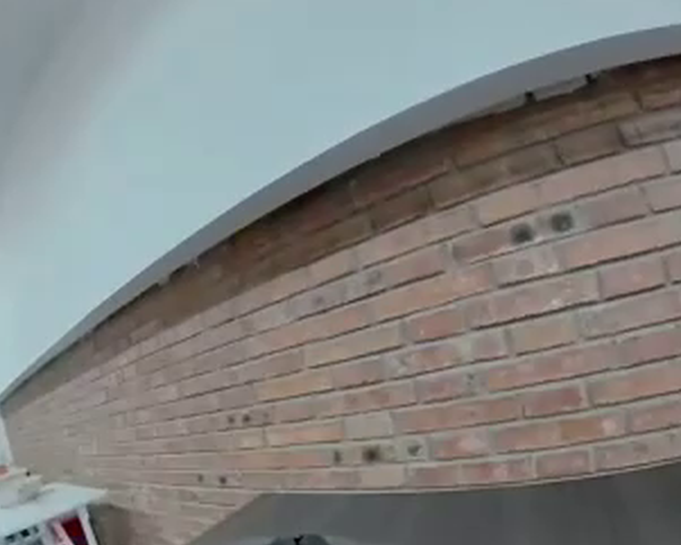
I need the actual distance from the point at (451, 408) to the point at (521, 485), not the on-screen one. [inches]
7.8
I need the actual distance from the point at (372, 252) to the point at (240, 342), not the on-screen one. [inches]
16.2
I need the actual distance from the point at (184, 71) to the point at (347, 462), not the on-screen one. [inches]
41.9
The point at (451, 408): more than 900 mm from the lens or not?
no
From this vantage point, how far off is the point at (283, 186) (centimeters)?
69.6
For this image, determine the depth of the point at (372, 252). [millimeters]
711
